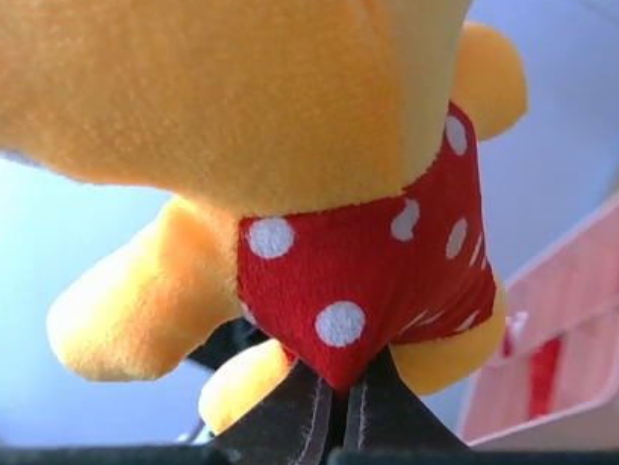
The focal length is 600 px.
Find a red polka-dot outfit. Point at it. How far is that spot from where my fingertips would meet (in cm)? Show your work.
Where the fingertips would meet: pixel (351, 337), depth ≈ 14.9 cm
Red polka-dot outfit: pixel (347, 282), depth ≈ 9.9 cm
Forward = object depth - fingertip depth = 9.9 - 14.9 = -5.0 cm
Right of the fingertips ≈ 0.1 cm
Down from the fingertips ≈ -1.6 cm
Total distance = √(forward² + right² + down²) = √((-5.0)² + 0.1² + (-1.6)²) = 5.3 cm
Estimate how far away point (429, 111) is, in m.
0.09
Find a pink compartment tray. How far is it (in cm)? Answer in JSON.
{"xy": [600, 362], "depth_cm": 53.4}
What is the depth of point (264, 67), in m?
0.07
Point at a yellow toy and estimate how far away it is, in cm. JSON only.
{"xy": [262, 58], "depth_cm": 7.4}
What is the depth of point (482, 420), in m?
0.71
